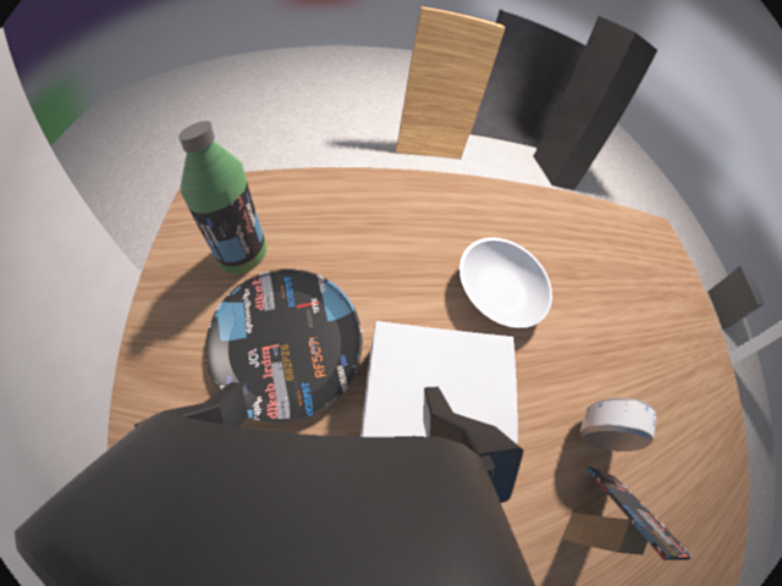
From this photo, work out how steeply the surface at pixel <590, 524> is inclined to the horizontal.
90 deg.
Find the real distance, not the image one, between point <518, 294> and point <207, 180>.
35 cm.
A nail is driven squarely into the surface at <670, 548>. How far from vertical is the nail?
58 deg.
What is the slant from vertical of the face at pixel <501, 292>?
90 deg.
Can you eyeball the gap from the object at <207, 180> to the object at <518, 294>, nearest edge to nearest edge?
22 cm.
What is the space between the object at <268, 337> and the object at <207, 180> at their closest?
2 cm.
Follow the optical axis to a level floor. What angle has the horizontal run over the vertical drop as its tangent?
30 deg.
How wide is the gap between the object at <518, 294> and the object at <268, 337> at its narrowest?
11 cm.
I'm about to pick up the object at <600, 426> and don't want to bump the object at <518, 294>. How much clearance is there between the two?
11 cm.
